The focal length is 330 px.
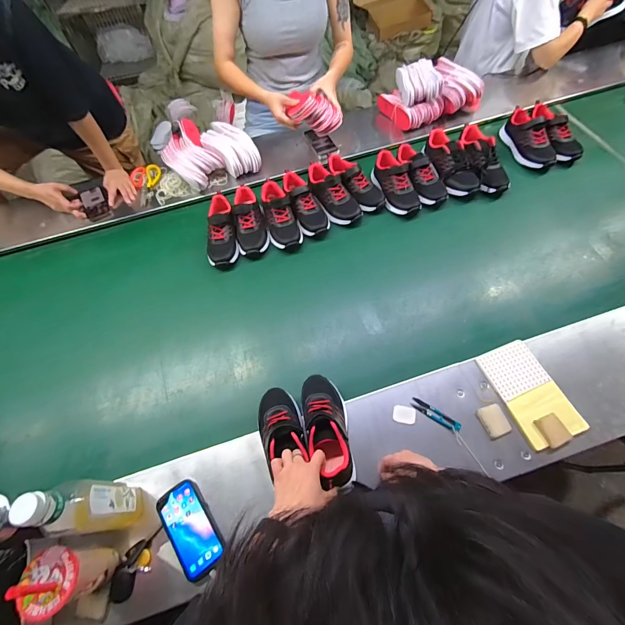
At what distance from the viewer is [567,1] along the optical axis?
1240 mm

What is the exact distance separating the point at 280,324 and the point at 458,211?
0.63 metres

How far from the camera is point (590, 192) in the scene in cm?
94.9

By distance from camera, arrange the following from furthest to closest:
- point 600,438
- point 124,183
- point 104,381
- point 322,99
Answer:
1. point 124,183
2. point 322,99
3. point 104,381
4. point 600,438

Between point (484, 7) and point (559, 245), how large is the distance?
3.204ft

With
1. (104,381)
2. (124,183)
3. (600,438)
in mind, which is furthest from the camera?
(124,183)

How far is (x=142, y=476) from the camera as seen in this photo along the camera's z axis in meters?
0.69

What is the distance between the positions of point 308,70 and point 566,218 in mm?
917

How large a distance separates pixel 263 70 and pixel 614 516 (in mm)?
1936

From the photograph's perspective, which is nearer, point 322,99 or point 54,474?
point 54,474

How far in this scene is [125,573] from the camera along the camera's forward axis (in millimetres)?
599

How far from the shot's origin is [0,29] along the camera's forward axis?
690mm

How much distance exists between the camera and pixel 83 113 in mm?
919

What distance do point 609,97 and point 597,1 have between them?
0.32 m

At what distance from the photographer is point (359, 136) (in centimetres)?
114.9

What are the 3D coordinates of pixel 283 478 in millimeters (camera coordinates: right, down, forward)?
(-49, 278, 548)

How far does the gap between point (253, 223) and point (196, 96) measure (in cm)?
162.7

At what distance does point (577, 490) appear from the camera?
1.16 meters

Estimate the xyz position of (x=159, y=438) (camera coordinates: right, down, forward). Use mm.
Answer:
(-344, 283, 737)

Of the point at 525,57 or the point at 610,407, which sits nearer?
the point at 610,407

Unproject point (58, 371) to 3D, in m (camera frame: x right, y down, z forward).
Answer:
(-0.707, 0.164, 0.912)

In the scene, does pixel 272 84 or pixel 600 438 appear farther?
pixel 272 84

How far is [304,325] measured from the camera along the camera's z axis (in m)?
0.84
